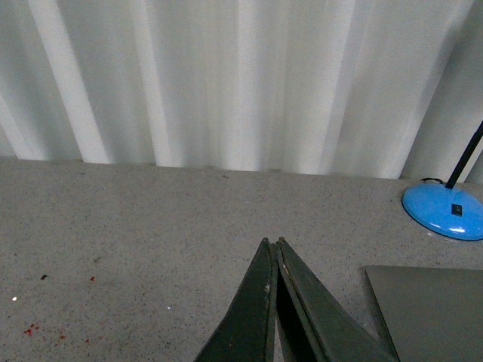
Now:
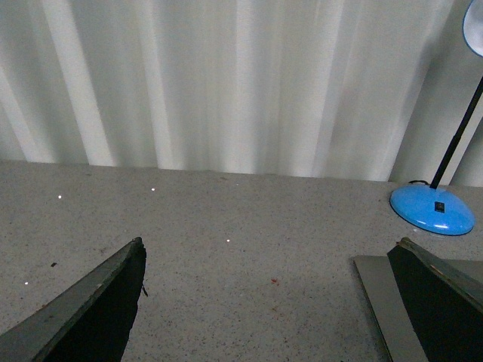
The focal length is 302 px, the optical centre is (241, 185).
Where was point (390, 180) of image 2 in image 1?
[401, 178]
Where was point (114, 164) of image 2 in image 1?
[109, 161]
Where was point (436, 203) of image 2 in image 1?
[453, 205]
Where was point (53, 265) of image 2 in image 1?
[43, 277]
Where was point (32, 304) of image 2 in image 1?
[20, 323]
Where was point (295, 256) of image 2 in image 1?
hidden
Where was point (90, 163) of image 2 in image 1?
[85, 160]
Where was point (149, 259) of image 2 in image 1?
[146, 270]
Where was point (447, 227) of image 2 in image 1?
[464, 231]
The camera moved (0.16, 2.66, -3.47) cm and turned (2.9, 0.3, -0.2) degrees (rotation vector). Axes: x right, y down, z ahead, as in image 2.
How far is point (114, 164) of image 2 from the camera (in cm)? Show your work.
Match in image 1: (109, 161)
Lens distortion: small
With the camera's turn undone = (109, 161) rotated by (-2.9, -0.3, 0.2) degrees = (108, 176)
Disparity in y = 176 − 164 = 12 px
Pixels from centre = 176 − 185 = -9 px
Depth = (focal length × move down − pixels from centre × move ahead) / disparity = (302 × 2.66 − (-9) × (-3.47)) / 12 = (803.32 − 31.23) / 12 = 772.09 / 12 = 64.3 cm
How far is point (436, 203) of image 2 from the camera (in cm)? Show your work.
Match in image 1: (453, 205)
Lens distortion: small
With the camera's turn undone = (453, 205) rotated by (-2.9, -0.3, 0.2) degrees = (452, 221)
Disparity in y = 221 − 203 = 18 px
Pixels from centre = 221 − 185 = 36 px
Depth = (focal length × move down − pixels from centre × move ahead) / disparity = (302 × 2.66 − 36 × (-3.47)) / 18 = (803.32 − (-124.92)) / 18 = 928.24 / 18 = 51.6 cm
